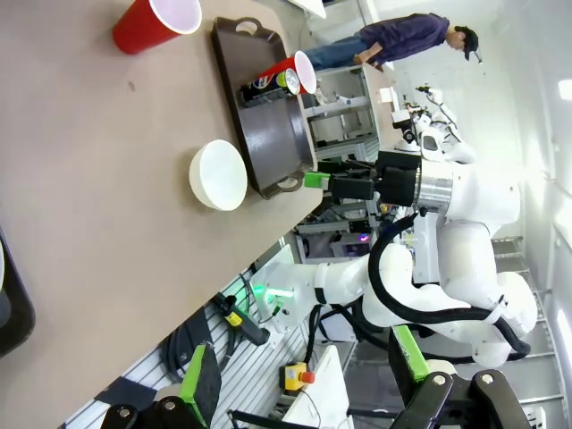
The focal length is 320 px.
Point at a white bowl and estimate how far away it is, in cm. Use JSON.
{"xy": [217, 172], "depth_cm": 54.2}
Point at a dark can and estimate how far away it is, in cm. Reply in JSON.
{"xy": [269, 88], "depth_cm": 61.5}
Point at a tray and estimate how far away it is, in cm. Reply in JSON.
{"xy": [271, 130], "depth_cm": 76.1}
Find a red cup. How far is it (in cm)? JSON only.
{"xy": [149, 22], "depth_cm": 35.0}
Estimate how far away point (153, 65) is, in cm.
48.5
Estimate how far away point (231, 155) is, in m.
0.565
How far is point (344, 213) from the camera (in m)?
2.819
